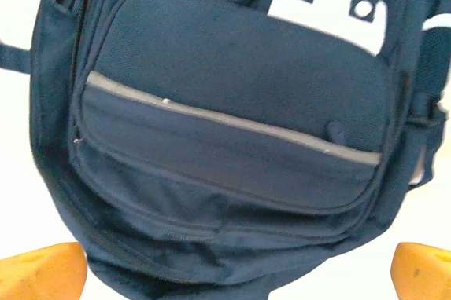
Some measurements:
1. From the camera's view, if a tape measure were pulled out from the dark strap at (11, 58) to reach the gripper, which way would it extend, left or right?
right
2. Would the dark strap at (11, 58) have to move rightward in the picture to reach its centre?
yes
